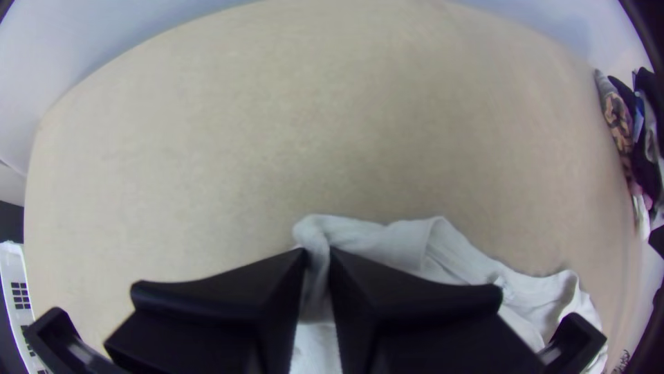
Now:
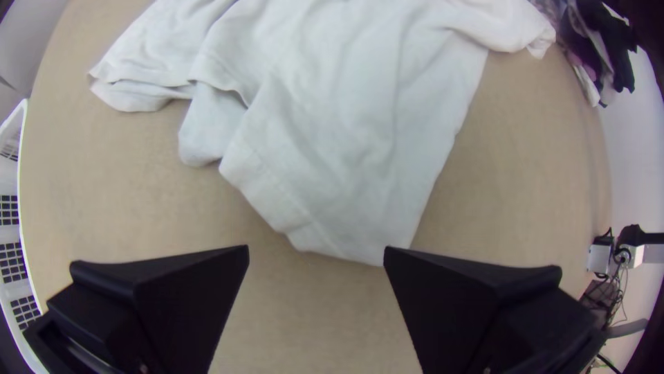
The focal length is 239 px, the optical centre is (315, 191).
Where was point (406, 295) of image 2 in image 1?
on the gripper
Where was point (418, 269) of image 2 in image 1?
on the gripper
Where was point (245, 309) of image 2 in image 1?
out of view
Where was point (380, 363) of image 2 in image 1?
out of view
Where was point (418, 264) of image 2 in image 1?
on the gripper
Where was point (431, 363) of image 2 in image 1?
on the gripper
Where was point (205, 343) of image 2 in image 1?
on the gripper
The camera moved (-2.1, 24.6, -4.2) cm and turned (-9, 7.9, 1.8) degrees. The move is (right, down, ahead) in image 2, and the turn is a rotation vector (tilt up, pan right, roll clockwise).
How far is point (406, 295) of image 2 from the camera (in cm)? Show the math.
In image 1: it moves with the camera, so can't triangulate
Depth by eye ≈ 8.7 cm
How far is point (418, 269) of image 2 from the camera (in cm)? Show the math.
In image 1: it moves with the camera, so can't triangulate
Depth by eye ≈ 7.9 cm
